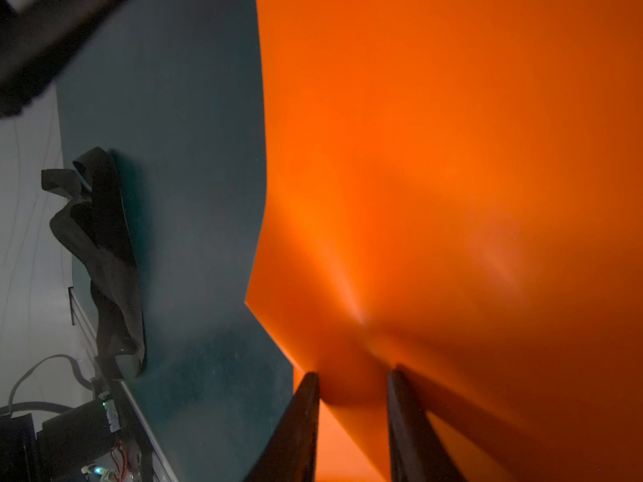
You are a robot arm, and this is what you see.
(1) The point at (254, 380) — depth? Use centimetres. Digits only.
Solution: 16.2
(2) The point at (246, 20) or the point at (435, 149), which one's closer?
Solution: point at (435, 149)
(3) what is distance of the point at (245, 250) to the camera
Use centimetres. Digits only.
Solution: 15.3
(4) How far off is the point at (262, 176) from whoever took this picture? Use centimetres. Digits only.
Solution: 13.2
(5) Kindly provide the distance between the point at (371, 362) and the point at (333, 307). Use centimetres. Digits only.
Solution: 2.6
